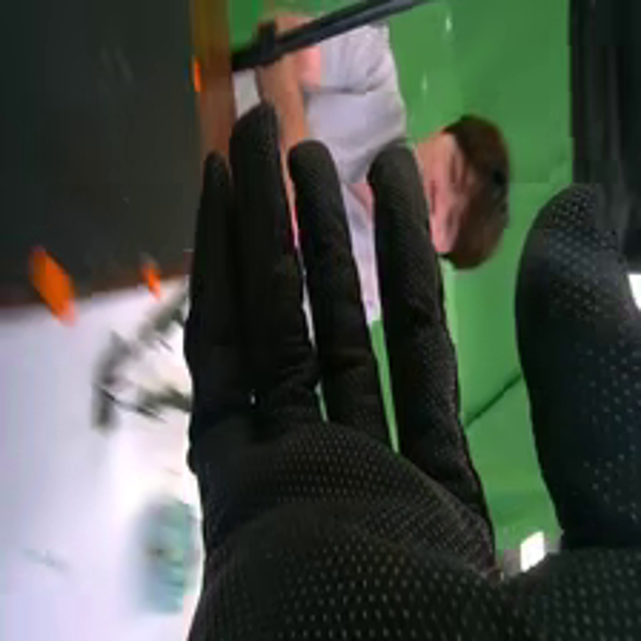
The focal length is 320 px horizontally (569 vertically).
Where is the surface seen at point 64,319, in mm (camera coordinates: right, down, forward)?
(-147, 0, 182)

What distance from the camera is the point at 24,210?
165 mm

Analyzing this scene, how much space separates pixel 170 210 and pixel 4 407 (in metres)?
0.168

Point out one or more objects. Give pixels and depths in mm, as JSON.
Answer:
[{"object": "blurred pale blue-green flower", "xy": [170, 550], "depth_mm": 258}, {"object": "dark twiggy stem", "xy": [107, 376], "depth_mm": 209}]

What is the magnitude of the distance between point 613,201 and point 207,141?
8.269ft

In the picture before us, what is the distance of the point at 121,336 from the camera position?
225mm

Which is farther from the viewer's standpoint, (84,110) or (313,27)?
(313,27)

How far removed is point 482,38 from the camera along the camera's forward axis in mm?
1177

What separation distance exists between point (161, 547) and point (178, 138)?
217 millimetres

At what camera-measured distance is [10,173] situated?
0.523 ft

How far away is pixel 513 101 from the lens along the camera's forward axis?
1.225 meters

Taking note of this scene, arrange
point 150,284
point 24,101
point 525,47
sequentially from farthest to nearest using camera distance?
point 525,47
point 150,284
point 24,101

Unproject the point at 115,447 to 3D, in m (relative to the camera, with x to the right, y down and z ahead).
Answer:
(-0.138, 0.048, 0.213)

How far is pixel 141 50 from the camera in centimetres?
27.6

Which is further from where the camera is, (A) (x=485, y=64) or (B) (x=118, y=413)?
(A) (x=485, y=64)

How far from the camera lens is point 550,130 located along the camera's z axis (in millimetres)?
1244

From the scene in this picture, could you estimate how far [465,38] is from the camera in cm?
117.6

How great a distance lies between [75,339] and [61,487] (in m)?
0.047
